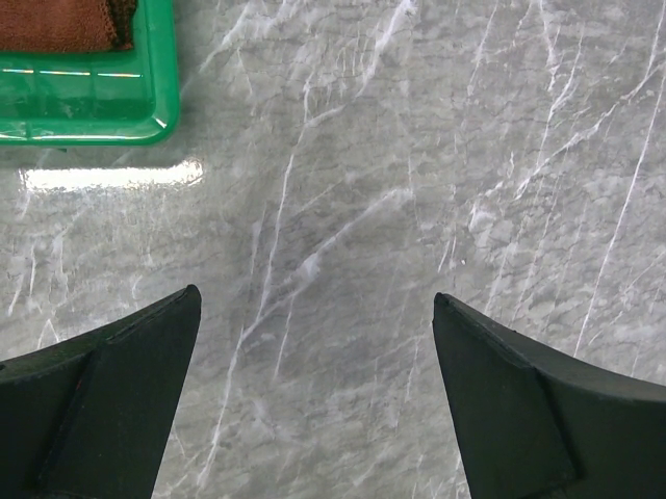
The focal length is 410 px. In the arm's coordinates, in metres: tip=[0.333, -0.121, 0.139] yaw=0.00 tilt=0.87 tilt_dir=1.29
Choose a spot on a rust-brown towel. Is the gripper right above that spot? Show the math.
Rust-brown towel: at (40, 26)
Going straight down, the gripper lands at: (265, 267)
Offset right in the picture ≈ -0.119 m
Offset up in the picture ≈ 0.129 m
Picture right, in the arm's axes = (cos(yaw), sin(yaw)) = (cos(0.00), sin(0.00)) = (1.000, 0.000)
Picture up, in the arm's axes = (-sin(yaw), cos(yaw)) = (0.000, 1.000)
Move = offset right * picture right + offset up * picture up = -0.119 * (1.000, 0.000) + 0.129 * (0.000, 1.000) = (-0.119, 0.129) m
New position = tip + move = (0.333, -0.121) + (-0.119, 0.129) = (0.214, 0.008) m
Length of the move = sqrt((-0.119)^2 + 0.129^2) = 0.176 m
Lined up (within 0.02 m)? 0.176 >= 0.02, so no
